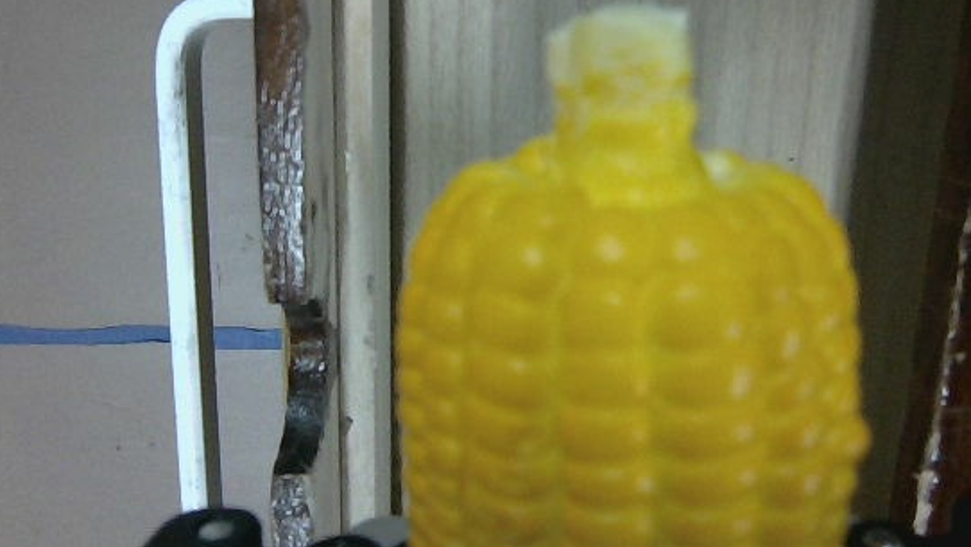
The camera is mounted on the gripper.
The straight-line distance between the gripper tips and the corn near (x=636, y=359) is 85mm.
